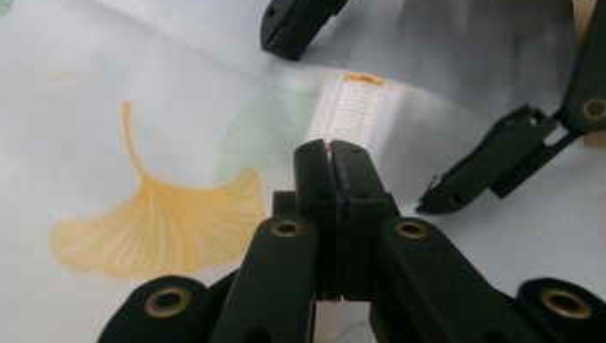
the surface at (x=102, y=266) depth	10 cm
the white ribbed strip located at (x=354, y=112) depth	13 cm
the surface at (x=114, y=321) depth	5 cm
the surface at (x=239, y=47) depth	14 cm
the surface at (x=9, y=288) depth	9 cm
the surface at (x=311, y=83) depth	13 cm
